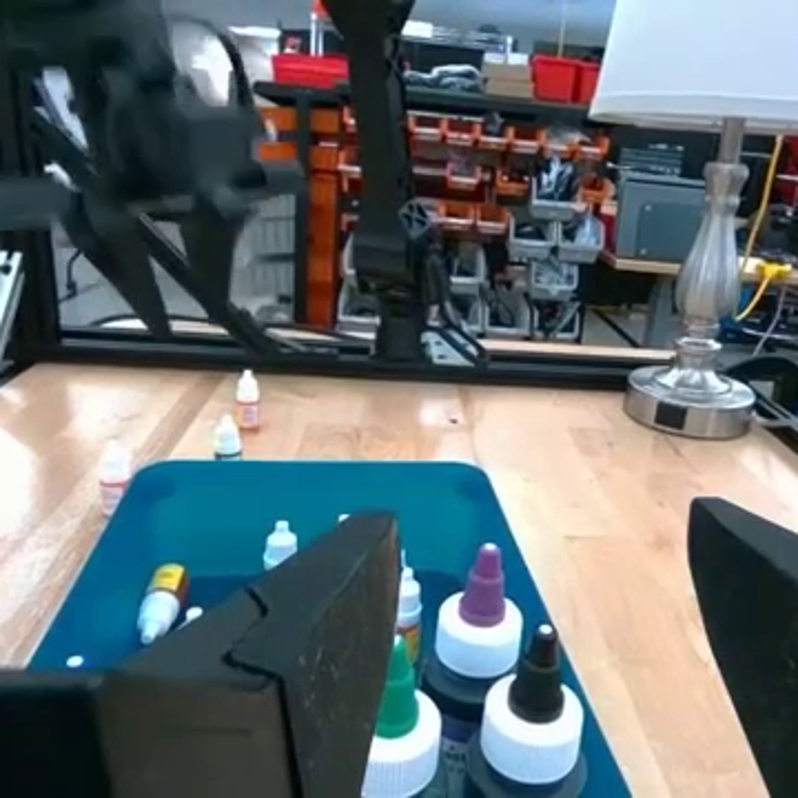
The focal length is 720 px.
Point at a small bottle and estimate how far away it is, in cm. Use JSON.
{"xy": [160, 606], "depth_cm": 34.8}
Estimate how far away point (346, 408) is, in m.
0.672
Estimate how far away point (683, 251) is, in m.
2.216
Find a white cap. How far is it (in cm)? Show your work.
Position in the image: (530, 750)
Opposite edges: (481, 724), (579, 740)
Size in the image = √((579 − 481)² + (740 − 724)²) = 99 px
Real size ≈ 2.7 cm
Distance from the camera = focal length × real size ÷ size in the image = 720 × 2.7 ÷ 99 = 19.6 cm
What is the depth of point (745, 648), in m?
0.088
